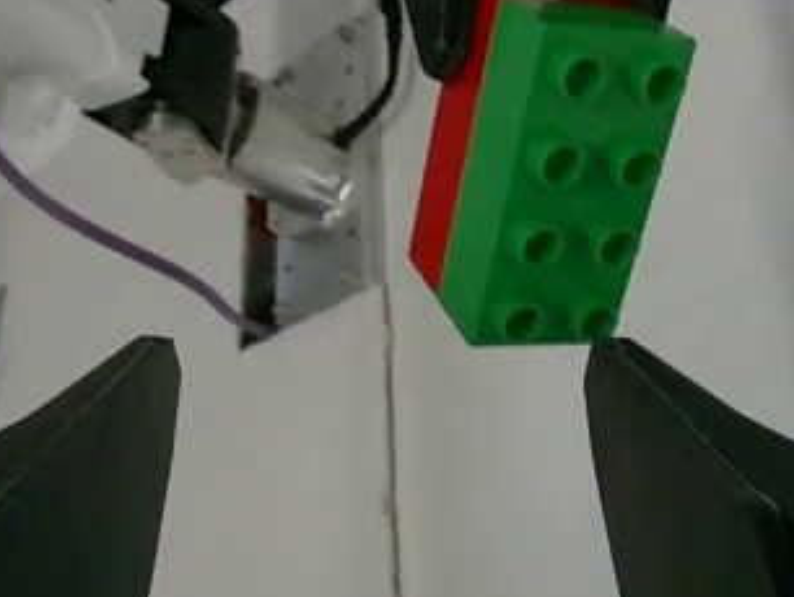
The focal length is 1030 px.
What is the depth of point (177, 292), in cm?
73.2
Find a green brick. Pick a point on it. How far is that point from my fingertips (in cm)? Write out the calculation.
Where the fingertips would meet: at (381, 361), depth ≈ 14.9 cm
Green brick: at (585, 81), depth ≈ 17.7 cm
Ahead = object depth − fingertip depth = 17.7 − 14.9 = 2.8 cm
Right of the fingertips ≈ 3.5 cm
Down from the fingertips ≈ -4.4 cm
Distance = √(ahead² + right² + down²) = √(2.8² + 3.5² + (-4.4)²) = 6.3 cm
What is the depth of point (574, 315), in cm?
19.6
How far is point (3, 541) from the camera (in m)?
0.083
